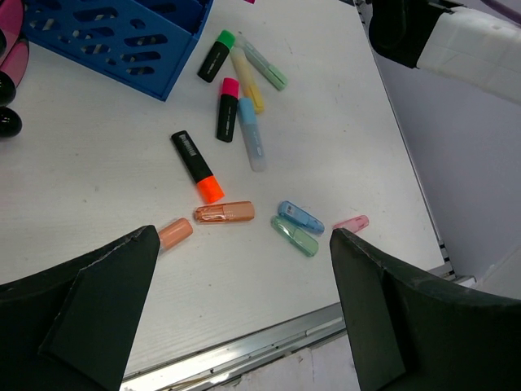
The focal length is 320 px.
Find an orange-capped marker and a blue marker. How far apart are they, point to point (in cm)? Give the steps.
Orange-capped marker: at (210, 191), depth ≈ 42.1 cm
Blue marker: at (288, 211), depth ≈ 48.0 cm
Gap across the image ≈ 11.3 cm
Depth gap = 48.0 - 42.1 = 5.9 cm
Total distance = √(gap across the image² + depth gap²) = √(11.3² + 5.9²) = 12.7 cm
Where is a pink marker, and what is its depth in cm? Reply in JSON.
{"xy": [355, 224], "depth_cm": 54.9}
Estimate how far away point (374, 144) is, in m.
0.668
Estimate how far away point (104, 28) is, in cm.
34.9
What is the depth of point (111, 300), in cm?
10.4
